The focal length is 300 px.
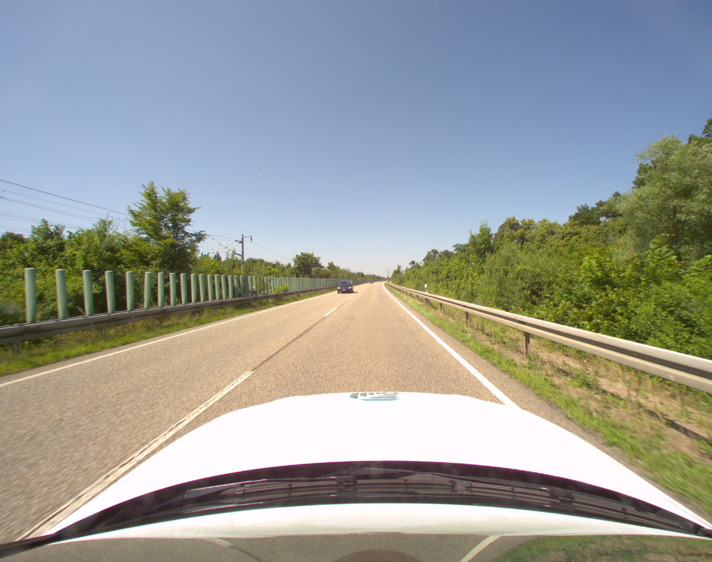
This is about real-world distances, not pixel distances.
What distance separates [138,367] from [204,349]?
156cm

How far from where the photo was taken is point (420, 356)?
5.99 metres

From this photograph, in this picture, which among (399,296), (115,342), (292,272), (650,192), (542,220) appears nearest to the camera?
(115,342)

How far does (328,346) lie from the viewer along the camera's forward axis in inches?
276

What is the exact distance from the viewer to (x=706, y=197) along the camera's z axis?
37.9ft

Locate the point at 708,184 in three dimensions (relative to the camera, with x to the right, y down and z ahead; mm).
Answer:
(14906, -4025, 11935)

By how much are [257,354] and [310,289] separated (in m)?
27.7

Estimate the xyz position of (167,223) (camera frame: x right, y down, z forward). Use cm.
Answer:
(-1002, -303, 1652)

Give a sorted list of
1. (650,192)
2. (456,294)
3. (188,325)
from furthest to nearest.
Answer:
(456,294) > (650,192) > (188,325)

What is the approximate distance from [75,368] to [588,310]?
12.3 metres

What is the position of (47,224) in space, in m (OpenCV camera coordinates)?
(-14.74, -2.68, 15.14)

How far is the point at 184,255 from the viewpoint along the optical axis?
1670 cm

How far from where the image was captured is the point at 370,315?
42.9 ft

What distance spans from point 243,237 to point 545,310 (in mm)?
44992

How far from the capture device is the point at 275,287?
23701 mm

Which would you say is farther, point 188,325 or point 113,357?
point 188,325

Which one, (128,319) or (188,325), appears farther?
(188,325)

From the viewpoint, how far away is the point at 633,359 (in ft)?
11.1

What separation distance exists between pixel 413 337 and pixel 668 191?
14309 mm

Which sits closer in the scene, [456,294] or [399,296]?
[456,294]

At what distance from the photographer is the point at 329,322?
11.1 metres

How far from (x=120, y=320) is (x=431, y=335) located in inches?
347

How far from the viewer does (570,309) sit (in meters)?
9.22
